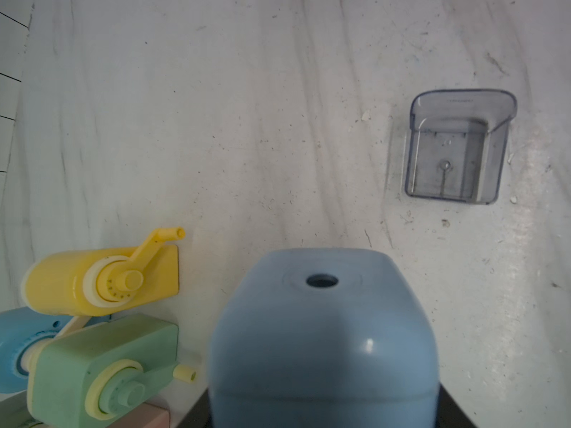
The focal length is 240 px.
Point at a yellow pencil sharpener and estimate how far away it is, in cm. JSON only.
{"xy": [97, 283], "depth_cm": 16.3}
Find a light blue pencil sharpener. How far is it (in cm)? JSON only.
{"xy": [323, 355], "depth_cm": 4.4}
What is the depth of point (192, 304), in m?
0.23
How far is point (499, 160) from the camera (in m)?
0.16
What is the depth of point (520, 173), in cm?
15.5
